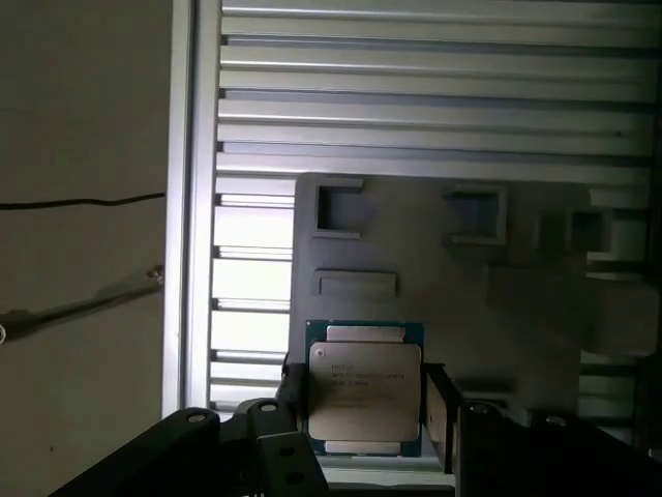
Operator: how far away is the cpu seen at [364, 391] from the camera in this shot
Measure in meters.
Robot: 0.15
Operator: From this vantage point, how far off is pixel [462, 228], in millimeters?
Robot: 299
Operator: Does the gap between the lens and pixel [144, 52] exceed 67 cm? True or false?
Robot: True
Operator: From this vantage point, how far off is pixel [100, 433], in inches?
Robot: 46
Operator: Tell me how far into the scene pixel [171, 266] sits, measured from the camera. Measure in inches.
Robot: 12
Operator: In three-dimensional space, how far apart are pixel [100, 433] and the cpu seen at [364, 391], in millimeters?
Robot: 1307
